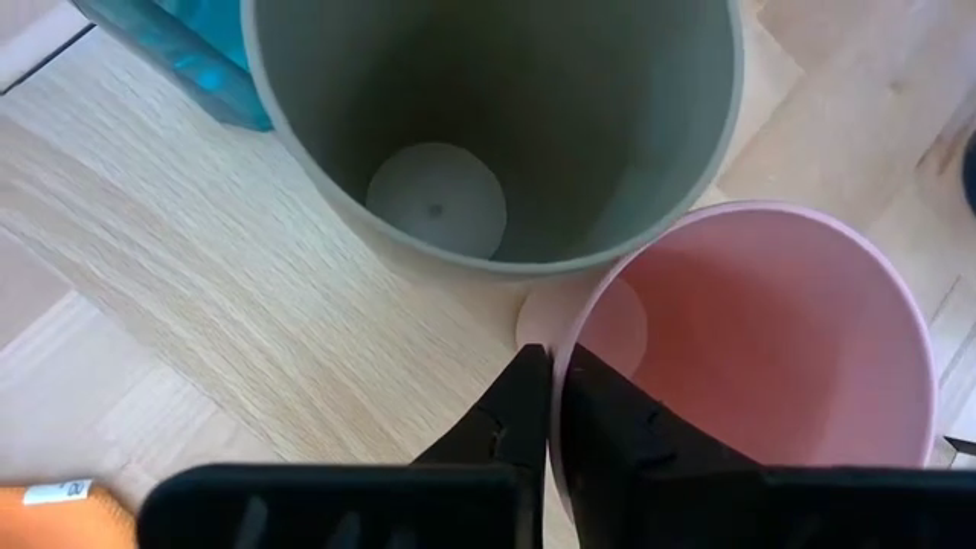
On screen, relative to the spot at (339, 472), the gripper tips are higher.
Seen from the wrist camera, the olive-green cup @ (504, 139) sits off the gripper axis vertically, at 4.3 cm up.
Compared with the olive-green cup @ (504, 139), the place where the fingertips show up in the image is lower.
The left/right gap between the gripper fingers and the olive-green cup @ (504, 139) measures 0.6 cm left.
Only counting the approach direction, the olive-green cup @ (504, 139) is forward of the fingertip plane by 8.1 cm.
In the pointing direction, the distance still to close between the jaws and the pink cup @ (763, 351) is 2.3 cm.
